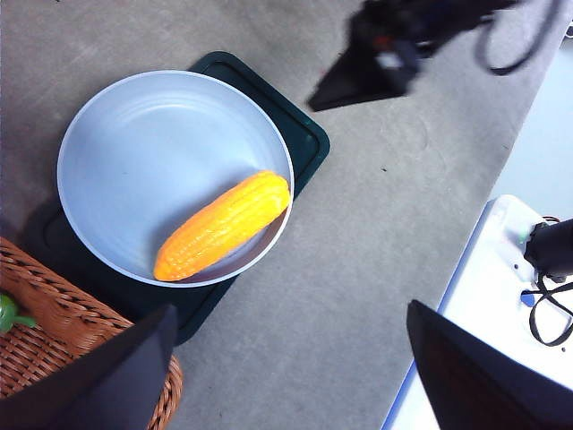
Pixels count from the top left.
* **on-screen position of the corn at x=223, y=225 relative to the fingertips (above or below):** above
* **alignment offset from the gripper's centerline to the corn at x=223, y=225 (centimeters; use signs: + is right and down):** -6.1, 5.8
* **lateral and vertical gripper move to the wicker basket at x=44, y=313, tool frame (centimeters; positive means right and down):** -18.3, 10.1
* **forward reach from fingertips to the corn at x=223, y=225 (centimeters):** 21.7
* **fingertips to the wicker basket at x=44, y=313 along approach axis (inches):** 5.9
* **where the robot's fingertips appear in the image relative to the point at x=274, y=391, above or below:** above
